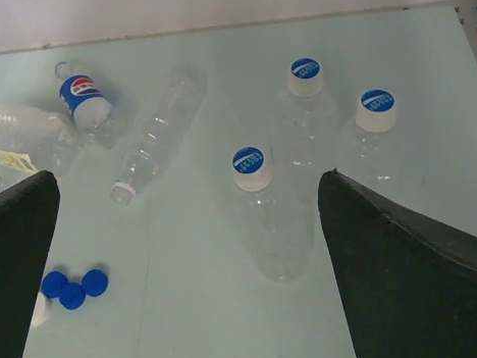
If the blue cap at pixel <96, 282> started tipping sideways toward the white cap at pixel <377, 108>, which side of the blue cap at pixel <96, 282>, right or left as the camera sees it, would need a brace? right
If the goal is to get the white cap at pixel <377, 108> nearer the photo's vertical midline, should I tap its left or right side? right
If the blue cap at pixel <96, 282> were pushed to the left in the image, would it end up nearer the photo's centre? no
